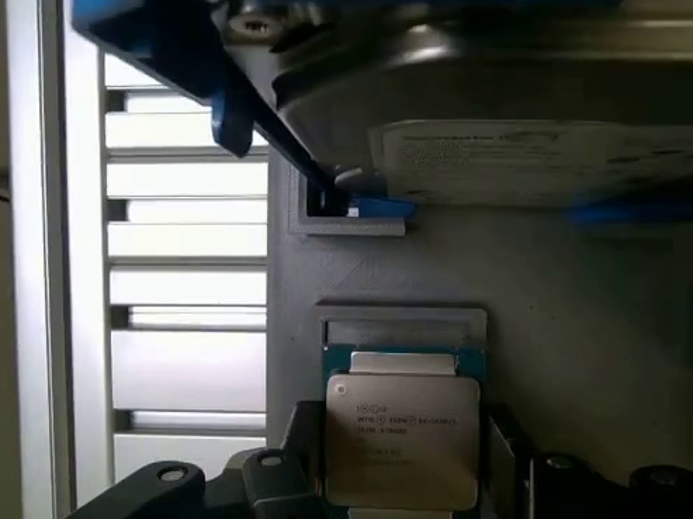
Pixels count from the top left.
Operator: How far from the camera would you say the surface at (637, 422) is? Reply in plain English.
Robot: In camera coordinates, the surface at (637, 422) has a depth of 18.7 cm.
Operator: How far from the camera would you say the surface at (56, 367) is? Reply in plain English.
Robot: In camera coordinates, the surface at (56, 367) has a depth of 20.9 cm.
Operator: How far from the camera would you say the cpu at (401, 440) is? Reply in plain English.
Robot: In camera coordinates, the cpu at (401, 440) has a depth of 14.1 cm.
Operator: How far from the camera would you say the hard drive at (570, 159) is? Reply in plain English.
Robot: In camera coordinates, the hard drive at (570, 159) has a depth of 9.5 cm.
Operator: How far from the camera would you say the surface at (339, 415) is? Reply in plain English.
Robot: In camera coordinates, the surface at (339, 415) has a depth of 14.3 cm.
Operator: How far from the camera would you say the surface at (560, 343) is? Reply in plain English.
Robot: In camera coordinates, the surface at (560, 343) has a depth of 18.8 cm.
